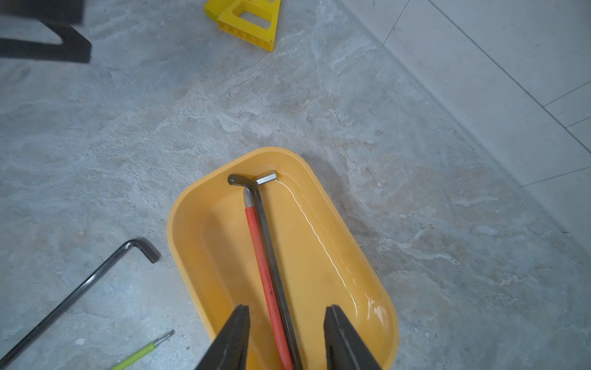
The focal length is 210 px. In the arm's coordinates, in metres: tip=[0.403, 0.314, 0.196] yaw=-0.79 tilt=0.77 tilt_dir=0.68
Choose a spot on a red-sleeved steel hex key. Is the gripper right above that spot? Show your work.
Red-sleeved steel hex key: at (259, 256)
Spot straight below the gripper: (275, 281)
Error right in the image ≈ -0.021 m
Error up in the image ≈ 0.027 m
Image right, in the arm's axes = (cos(yaw), sin(yaw)) = (cos(-0.79), sin(-0.79)) = (0.704, -0.710)
Image up, in the arm's axes = (-sin(yaw), cos(yaw)) = (0.710, 0.704)
Move = error right * image right + error up * image up = -0.021 * (0.704, -0.710) + 0.027 * (0.710, 0.704) = (0.004, 0.034) m
New position = tip + move = (0.403, 0.314) + (0.004, 0.034) = (0.407, 0.348) m
Length of the move = sqrt(0.004^2 + 0.034^2) = 0.034 m
Lined up (within 0.02 m)? 0.034 >= 0.02, so no
